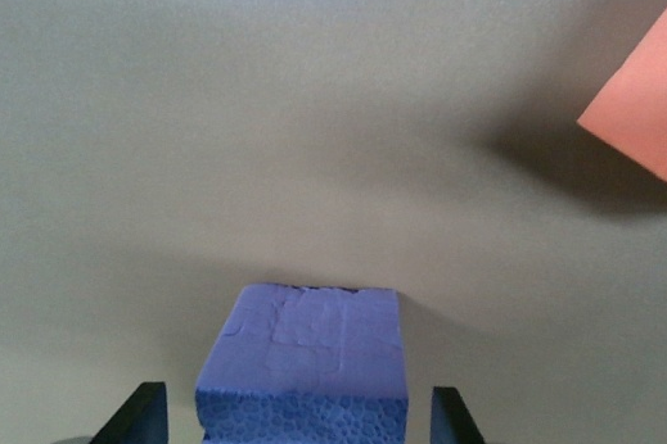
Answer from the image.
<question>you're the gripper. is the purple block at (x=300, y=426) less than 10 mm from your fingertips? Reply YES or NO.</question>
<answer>NO</answer>
